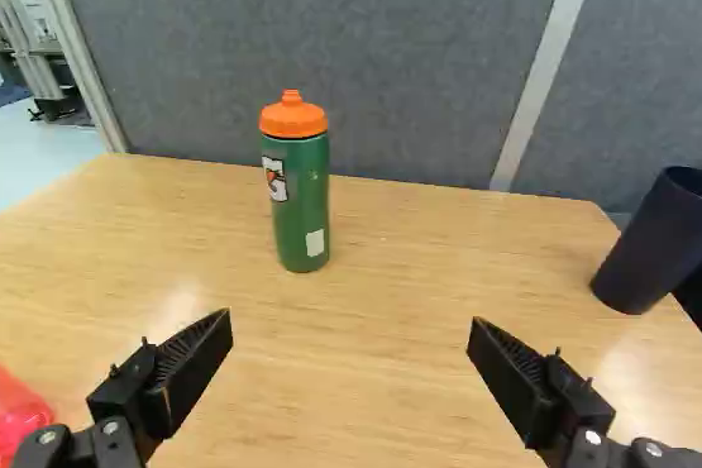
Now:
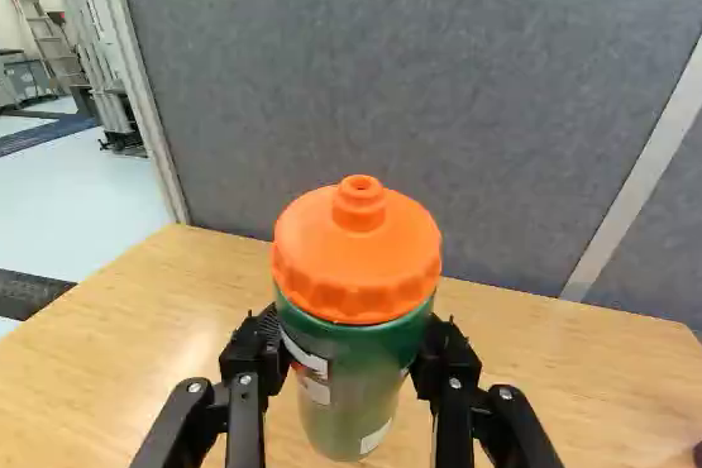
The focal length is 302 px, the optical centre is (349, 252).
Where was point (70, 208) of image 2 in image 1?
[4, 181]
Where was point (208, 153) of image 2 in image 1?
[137, 67]
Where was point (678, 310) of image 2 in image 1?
[589, 193]
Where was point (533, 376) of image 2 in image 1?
[458, 242]
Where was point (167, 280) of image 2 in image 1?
[107, 195]
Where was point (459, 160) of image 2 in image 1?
[386, 53]
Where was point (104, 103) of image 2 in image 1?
[30, 66]
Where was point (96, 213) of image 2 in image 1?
[35, 184]
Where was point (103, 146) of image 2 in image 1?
[34, 116]
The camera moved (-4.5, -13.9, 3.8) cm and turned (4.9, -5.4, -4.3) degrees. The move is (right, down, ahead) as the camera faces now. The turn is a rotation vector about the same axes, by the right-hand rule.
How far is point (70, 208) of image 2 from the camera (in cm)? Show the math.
Match in image 1: (4, 181)
Lens distortion: too large to triangulate
Depth by eye ≈ 223.0 cm
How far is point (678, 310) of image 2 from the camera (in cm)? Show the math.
Match in image 1: (589, 193)
Lens distortion: too large to triangulate
Depth by eye ≈ 54.5 cm
